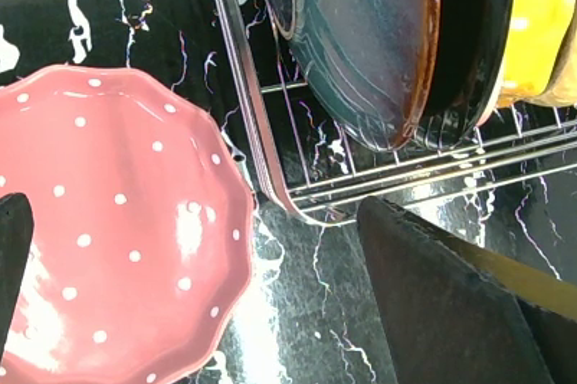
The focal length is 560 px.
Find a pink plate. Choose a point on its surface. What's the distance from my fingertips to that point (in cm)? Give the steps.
Where the fingertips would meet: pixel (199, 207), depth: about 14.9 cm
Pink plate: pixel (138, 269), depth: about 33.1 cm
Ahead = object depth - fingertip depth = 33.1 - 14.9 = 18.2 cm
Right of the fingertips: about -3.8 cm
Down from the fingertips: about 6.0 cm
Distance = sqrt(ahead^2 + right^2 + down^2) = sqrt(18.2^2 + (-3.8)^2 + 6.0^2) = 19.5 cm
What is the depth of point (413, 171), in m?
0.372
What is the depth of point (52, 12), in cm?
35.6
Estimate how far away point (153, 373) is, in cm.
31.9
